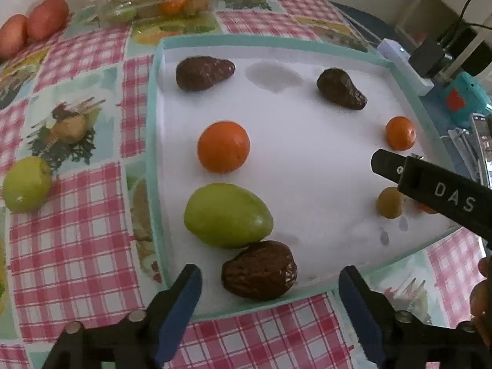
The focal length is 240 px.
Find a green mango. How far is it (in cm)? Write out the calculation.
Pixel: (227, 221)
Endpoints: (189, 198), (266, 237)
Size in the image = sqrt((266 - 189)^2 + (237 - 198)^2) = 86 px
Real size: about 4.9 cm
Depth = focal length * real size / size in the image = 240 * 4.9 / 86 = 13.7 cm
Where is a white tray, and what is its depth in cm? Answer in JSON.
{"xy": [327, 179], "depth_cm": 19.2}
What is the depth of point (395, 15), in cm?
43.6
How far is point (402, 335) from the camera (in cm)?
6.2
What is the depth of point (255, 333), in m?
0.141
